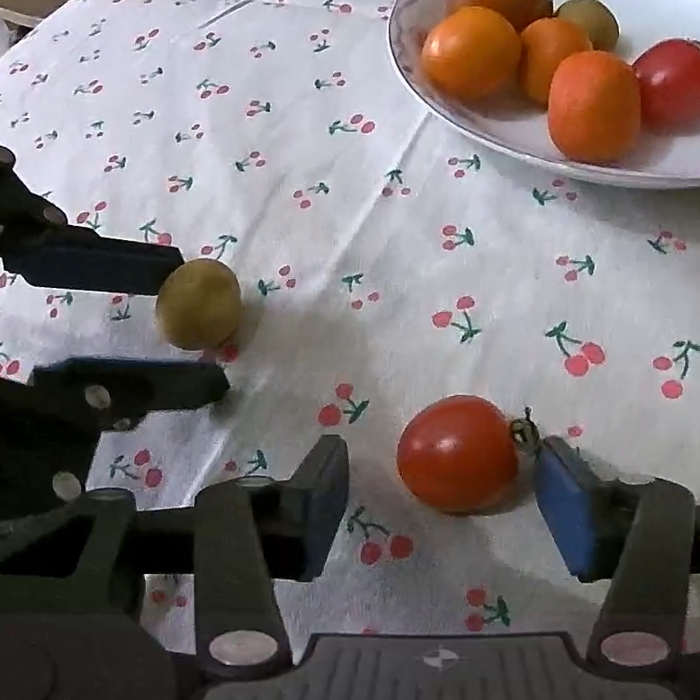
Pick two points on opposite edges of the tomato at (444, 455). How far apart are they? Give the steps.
Physical size ~ 2.7 cm
Opposite edges: (396, 455), (519, 455)
Size in pixels = 519 - 396 = 123 px
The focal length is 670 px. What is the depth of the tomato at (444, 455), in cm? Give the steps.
Distance = focal length * physical size / size in pixels = 670 * 2.7 / 123 = 14.7 cm
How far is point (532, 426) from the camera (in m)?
0.164
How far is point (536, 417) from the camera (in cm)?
17.8
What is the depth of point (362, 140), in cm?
25.2
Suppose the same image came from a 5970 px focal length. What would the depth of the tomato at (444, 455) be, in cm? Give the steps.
Distance = focal length * physical size / size in pixels = 5970 * 2.7 / 123 = 131.0 cm
